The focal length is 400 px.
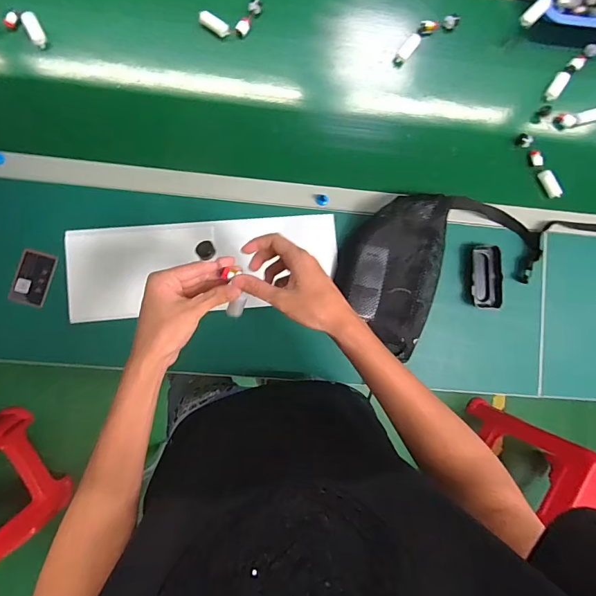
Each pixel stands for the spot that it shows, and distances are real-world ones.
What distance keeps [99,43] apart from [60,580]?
748 millimetres

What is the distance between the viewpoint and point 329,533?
0.309 metres

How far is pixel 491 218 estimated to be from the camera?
2.285 ft

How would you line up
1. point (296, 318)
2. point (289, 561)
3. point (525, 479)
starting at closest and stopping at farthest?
point (289, 561) < point (296, 318) < point (525, 479)

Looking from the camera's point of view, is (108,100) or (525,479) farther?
(525,479)

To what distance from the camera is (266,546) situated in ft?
0.984

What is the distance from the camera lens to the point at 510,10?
692 mm

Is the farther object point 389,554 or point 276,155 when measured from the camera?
point 276,155

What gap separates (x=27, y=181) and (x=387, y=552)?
74.9 centimetres

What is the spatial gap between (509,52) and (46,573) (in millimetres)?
1014

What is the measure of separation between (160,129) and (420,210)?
1.610ft

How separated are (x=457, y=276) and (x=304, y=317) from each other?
437 mm

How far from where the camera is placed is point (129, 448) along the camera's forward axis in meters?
0.392

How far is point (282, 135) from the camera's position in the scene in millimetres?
759

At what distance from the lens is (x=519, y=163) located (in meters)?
0.733

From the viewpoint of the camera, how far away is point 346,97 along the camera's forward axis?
0.713m

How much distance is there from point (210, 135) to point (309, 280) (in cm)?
46.8

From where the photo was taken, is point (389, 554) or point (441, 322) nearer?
point (389, 554)

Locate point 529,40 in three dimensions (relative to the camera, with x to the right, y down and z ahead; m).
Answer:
(0.446, -0.498, 0.722)

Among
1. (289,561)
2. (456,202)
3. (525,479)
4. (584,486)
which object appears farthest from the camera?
(525,479)

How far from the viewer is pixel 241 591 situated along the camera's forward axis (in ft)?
0.889

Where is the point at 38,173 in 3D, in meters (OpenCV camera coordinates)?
(-0.453, -0.220, 0.655)

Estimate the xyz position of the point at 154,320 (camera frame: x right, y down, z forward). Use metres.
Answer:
(-0.147, 0.020, 0.405)
